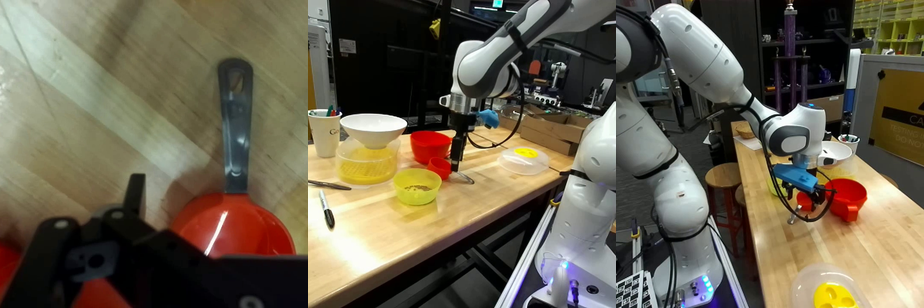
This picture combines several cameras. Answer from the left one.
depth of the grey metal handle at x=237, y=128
That's 17.1 centimeters.
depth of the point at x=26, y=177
That's 20.0 centimeters.
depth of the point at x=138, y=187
That's 13.9 centimeters.
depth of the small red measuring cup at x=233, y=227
That's 20.3 centimeters.
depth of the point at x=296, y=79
That's 18.2 centimeters.
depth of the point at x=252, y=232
That's 20.2 centimeters.
